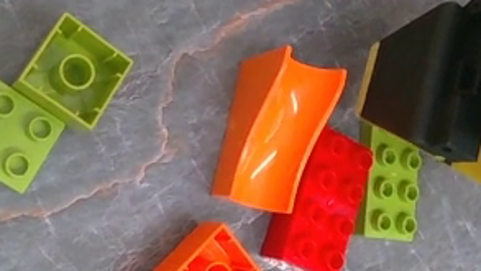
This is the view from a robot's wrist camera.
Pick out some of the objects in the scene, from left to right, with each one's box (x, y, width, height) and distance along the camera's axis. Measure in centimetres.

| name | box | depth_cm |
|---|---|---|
| green toy brick | [13, 13, 120, 117] | 24.3 |
| orange curved toy block | [212, 46, 134, 168] | 27.1 |
| green toy brick | [356, 123, 66, 118] | 31.8 |

